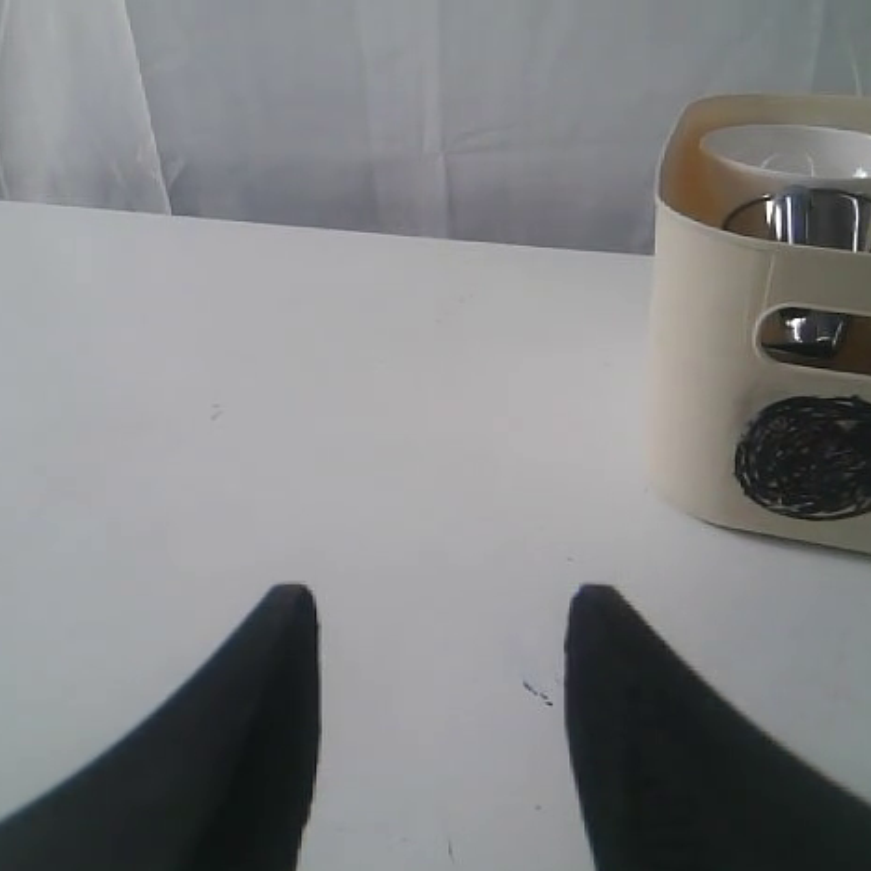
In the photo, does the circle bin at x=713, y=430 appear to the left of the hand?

No.

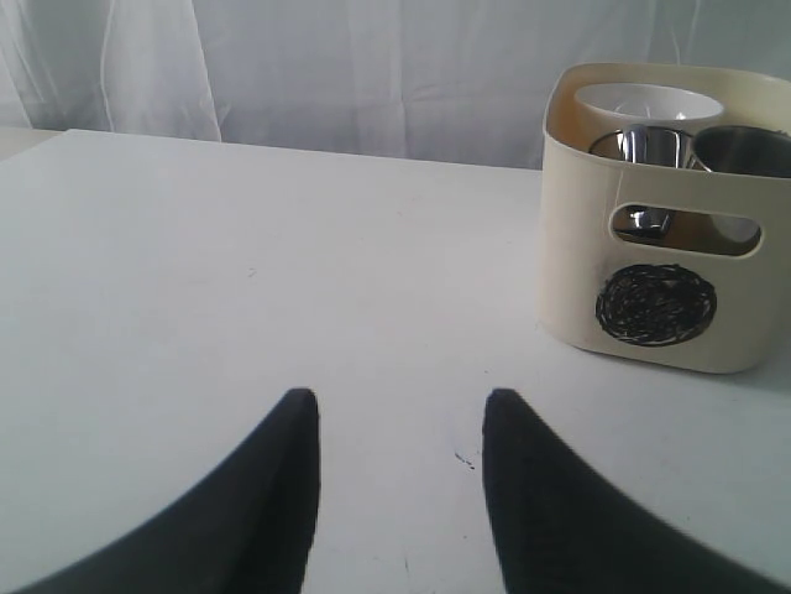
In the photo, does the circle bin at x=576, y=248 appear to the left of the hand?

No.

